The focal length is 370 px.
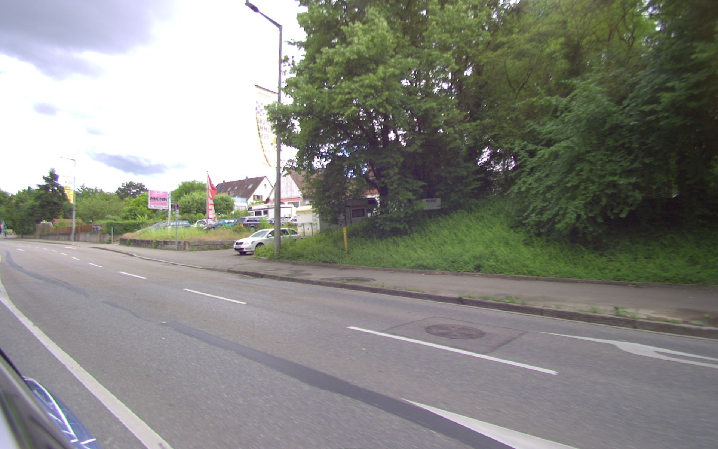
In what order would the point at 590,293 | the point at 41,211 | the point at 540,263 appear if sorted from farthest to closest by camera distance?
the point at 41,211
the point at 540,263
the point at 590,293

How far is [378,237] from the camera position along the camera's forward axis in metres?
17.2

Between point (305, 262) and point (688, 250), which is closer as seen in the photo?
point (688, 250)

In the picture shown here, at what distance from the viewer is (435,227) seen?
50.2 ft

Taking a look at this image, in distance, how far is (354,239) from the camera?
694 inches

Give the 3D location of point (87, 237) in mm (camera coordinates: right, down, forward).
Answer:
(-33923, 1732, 47561)

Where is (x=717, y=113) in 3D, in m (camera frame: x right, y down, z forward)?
(10.16, -2.96, 10.40)

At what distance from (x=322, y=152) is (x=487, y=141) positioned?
24.9 feet

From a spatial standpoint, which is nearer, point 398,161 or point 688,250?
point 688,250

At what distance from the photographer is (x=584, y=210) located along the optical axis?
10282mm

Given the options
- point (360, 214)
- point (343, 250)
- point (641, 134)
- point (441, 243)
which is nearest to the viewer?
point (641, 134)

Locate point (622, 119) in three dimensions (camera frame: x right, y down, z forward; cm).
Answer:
(719, -270, 999)

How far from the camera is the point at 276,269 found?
45.5ft

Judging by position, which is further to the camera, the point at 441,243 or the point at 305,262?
the point at 305,262

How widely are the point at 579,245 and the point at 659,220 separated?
121 inches

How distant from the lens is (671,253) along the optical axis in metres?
10.0

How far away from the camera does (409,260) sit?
13.6 m

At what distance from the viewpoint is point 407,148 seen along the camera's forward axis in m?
14.6

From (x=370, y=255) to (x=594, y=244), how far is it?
7.52 m

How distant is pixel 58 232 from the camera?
59.6 metres

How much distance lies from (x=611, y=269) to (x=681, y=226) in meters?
3.59

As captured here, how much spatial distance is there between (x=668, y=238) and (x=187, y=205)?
52.4 meters

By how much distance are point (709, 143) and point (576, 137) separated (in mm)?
3449
